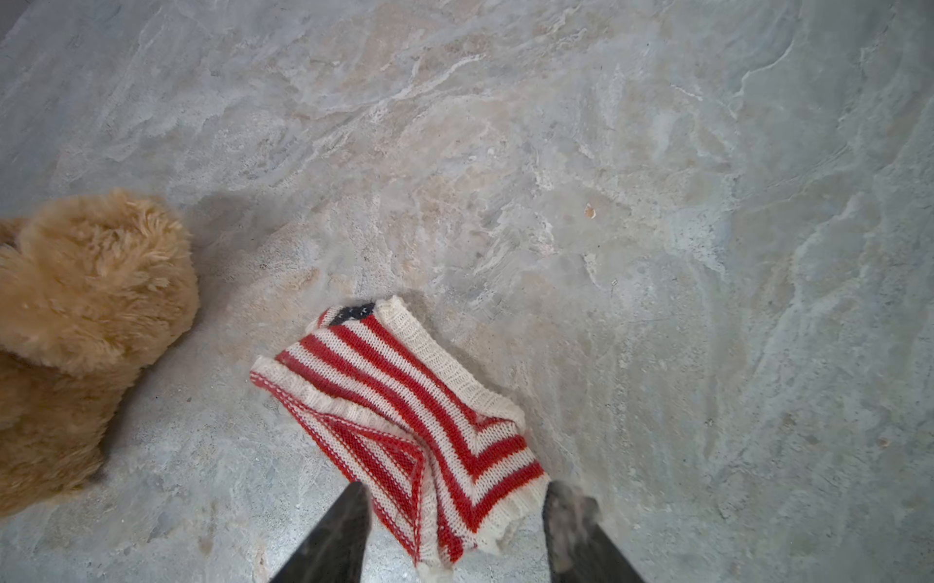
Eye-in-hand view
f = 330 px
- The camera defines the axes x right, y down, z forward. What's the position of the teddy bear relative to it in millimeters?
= (-212, -19, 199)
